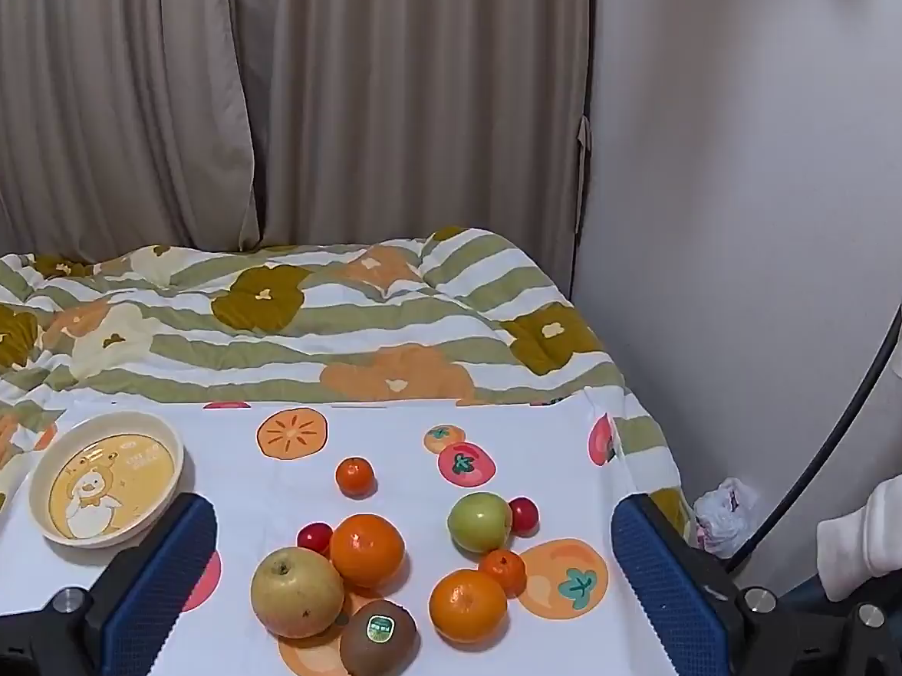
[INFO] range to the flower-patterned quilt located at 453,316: 100.2 cm
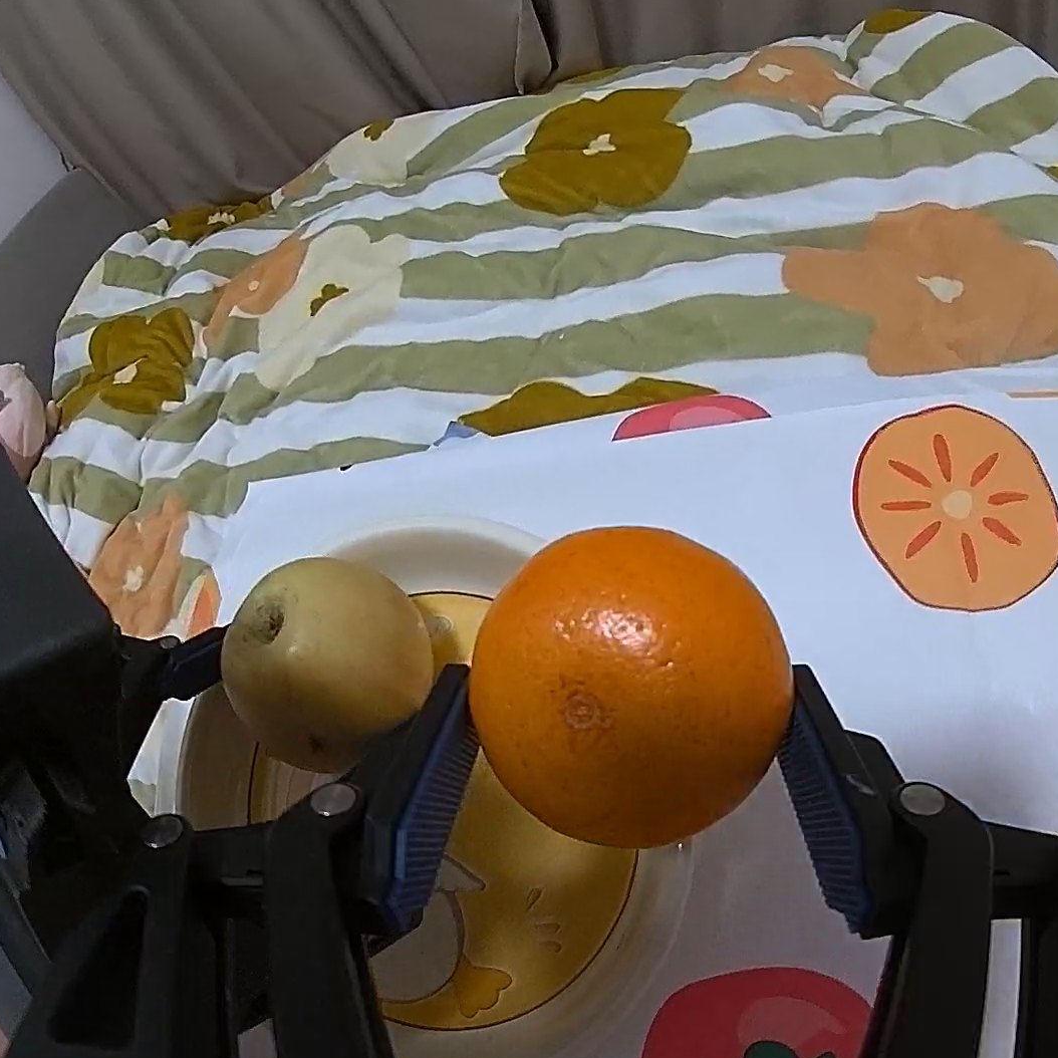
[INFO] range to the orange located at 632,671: 9.4 cm
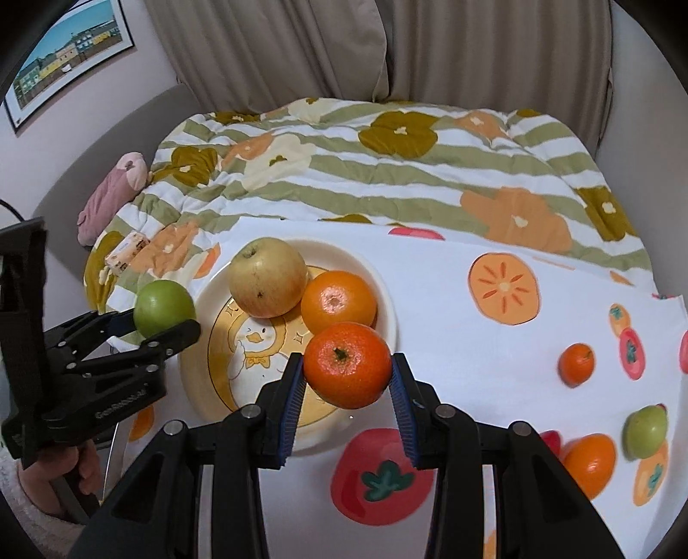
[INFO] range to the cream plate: 23.0 cm
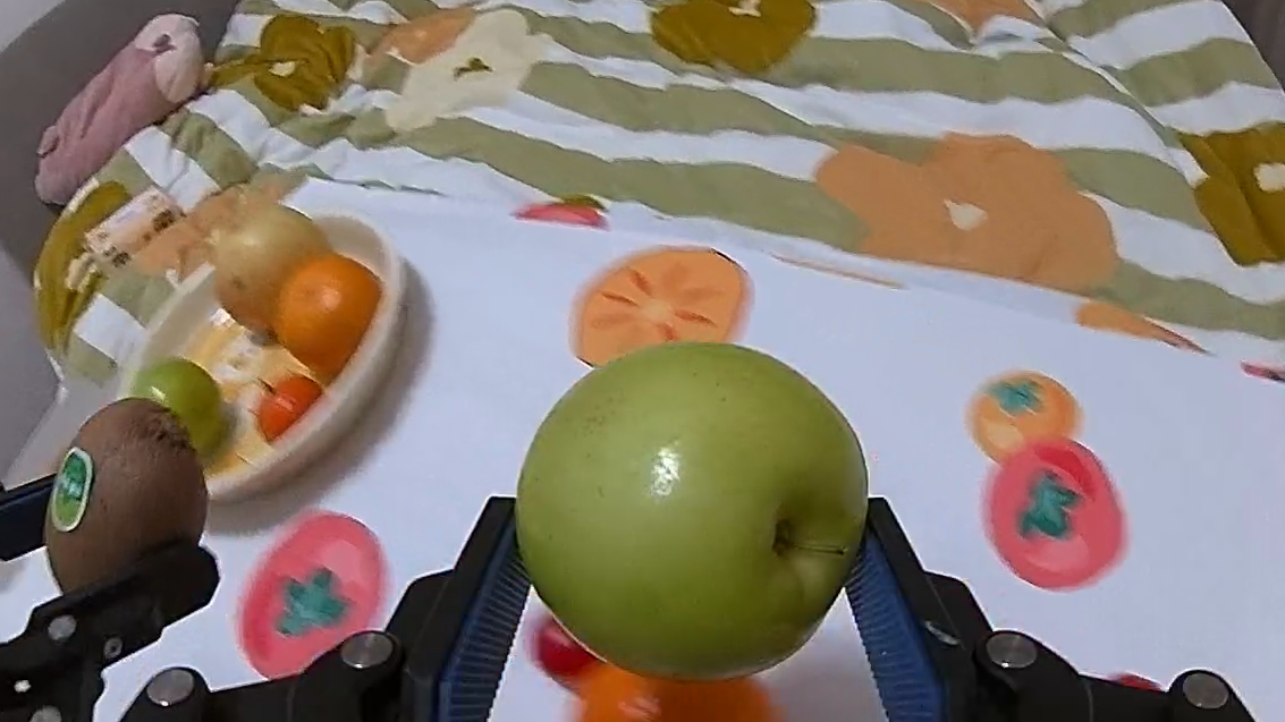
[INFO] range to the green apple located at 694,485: 8.6 cm
